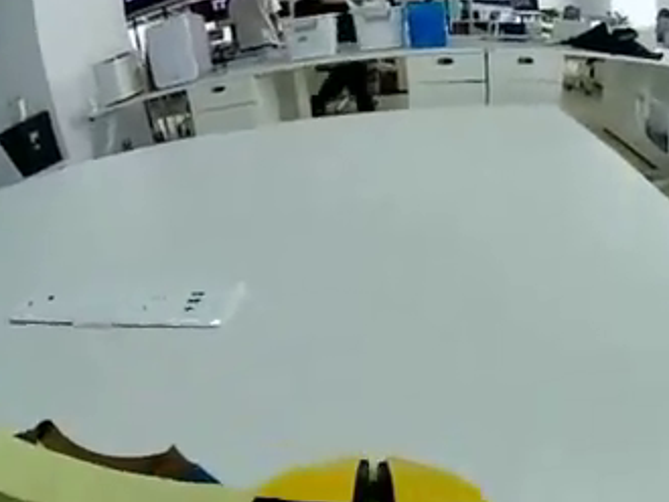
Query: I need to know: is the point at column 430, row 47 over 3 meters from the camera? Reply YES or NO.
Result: NO.
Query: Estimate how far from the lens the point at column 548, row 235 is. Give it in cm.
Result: 35.7
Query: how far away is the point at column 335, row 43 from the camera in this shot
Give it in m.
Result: 1.986
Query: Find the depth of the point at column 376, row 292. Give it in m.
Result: 0.326
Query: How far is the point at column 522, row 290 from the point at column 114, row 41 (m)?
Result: 3.258
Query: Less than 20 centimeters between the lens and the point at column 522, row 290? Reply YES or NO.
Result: NO.
